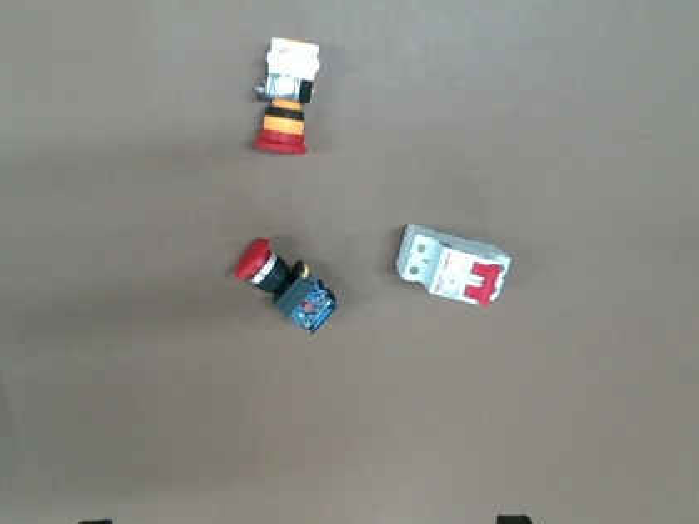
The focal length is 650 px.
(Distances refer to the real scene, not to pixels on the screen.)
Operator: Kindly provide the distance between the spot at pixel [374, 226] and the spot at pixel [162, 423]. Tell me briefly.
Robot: Around 245 mm.
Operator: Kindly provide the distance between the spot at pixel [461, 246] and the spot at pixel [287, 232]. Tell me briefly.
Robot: Around 135 mm.
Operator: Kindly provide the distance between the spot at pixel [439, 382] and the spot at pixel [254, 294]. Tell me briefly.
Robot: Around 178 mm.
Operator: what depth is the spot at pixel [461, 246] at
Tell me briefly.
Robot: I'd say 485 mm.
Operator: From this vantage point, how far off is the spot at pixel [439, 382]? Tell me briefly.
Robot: That's 558 mm.
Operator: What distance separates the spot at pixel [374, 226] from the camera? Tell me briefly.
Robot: It's 515 mm away.
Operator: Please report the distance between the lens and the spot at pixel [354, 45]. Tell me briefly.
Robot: The depth is 477 mm.
